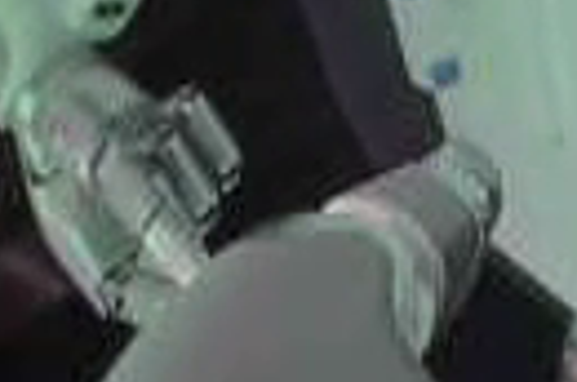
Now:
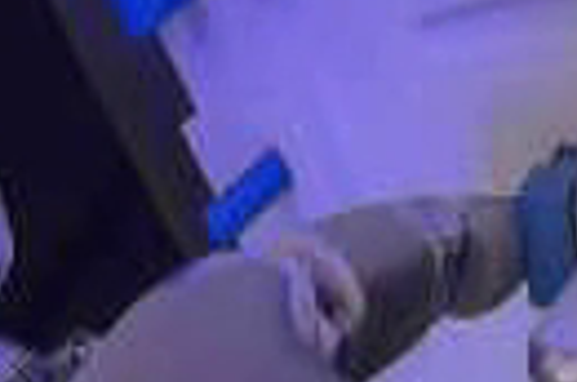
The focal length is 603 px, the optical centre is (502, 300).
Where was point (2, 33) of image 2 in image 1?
out of view
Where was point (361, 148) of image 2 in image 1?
out of view
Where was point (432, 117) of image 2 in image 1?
out of view
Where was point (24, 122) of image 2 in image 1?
out of view
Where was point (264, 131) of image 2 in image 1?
out of view
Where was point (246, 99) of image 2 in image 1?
out of view
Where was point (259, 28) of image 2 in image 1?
out of view
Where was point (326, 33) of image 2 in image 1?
out of view
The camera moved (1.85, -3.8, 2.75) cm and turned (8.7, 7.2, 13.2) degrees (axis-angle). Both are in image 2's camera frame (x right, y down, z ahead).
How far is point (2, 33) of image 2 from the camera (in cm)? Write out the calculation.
Match in image 1: out of view, so can't triangulate
Depth ≈ 46.5 cm
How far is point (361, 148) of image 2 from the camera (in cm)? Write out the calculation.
Match in image 1: out of view, so can't triangulate
Depth ≈ 21.1 cm
